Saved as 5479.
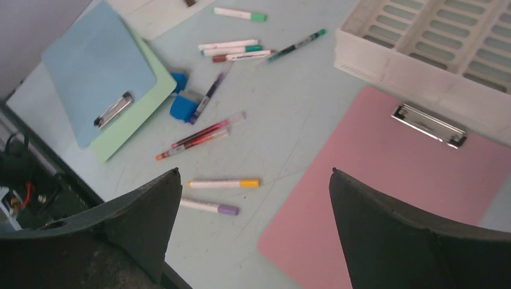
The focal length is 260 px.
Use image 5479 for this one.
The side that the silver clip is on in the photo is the right.
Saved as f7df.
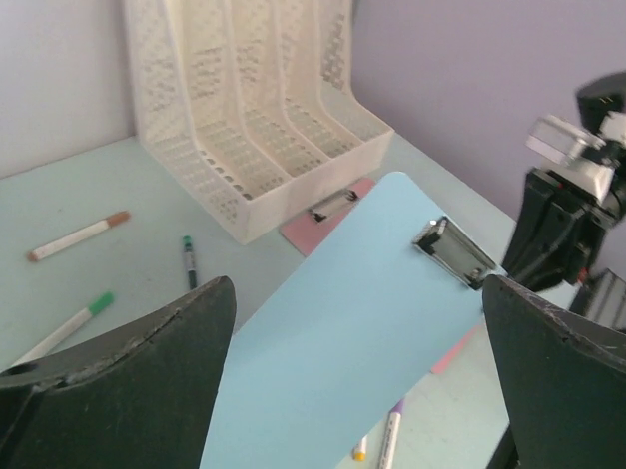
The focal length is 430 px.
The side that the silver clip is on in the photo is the right.
